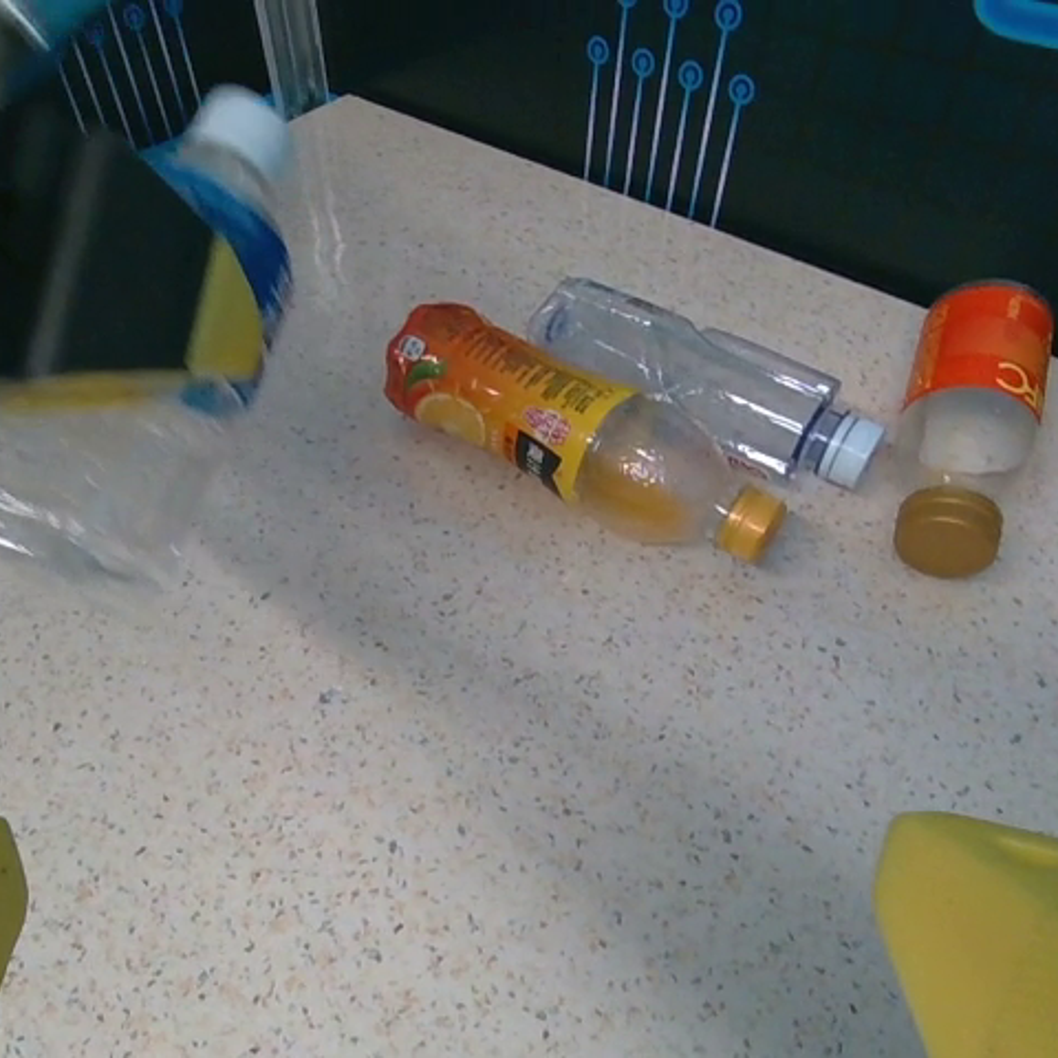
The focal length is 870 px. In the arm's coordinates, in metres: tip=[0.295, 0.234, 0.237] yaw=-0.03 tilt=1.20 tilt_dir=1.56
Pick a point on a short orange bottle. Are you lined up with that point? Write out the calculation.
Short orange bottle: pixel (977, 375)
Where the gripper would land, going straight down: below the image
Offset right in the image ≈ 0.236 m
Offset up in the image ≈ 0.279 m
Image right, in the arm's axes = (cos(yaw), sin(yaw)) = (cos(-0.03), sin(-0.03)) = (1.000, -0.030)
Image up, in the arm's axes = (-sin(yaw), cos(yaw)) = (0.030, 1.000)
Move = offset right × image right + offset up × image up = 0.236 × (1.000, -0.030) + 0.279 × (0.030, 1.000) = (0.244, 0.272) m
New position = tip + move = (0.295, 0.234) + (0.244, 0.272) = (0.539, 0.506) m
Length of the move = √(0.244² + 0.272²) = 0.365 m
Lined up (within 0.02 m)? 0.365 ≥ 0.02, so no
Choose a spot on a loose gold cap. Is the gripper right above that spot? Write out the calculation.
Loose gold cap: pixel (948, 530)
Where the gripper would land, going straight down: below the image
Offset right in the image ≈ 0.204 m
Offset up in the image ≈ 0.209 m
Image right, in the arm's axes = (cos(yaw), sin(yaw)) = (cos(-0.03), sin(-0.03)) = (1.000, -0.030)
Image up, in the arm's axes = (-sin(yaw), cos(yaw)) = (0.030, 1.000)
Move = offset right × image right + offset up × image up = 0.204 × (1.000, -0.030) + 0.209 × (0.030, 1.000) = (0.210, 0.203) m
New position = tip + move = (0.295, 0.234) + (0.210, 0.203) = (0.505, 0.437) m
Length of the move = √(0.210² + 0.203²) = 0.292 m
Lined up (within 0.02 m)? 0.292 ≥ 0.02, so no
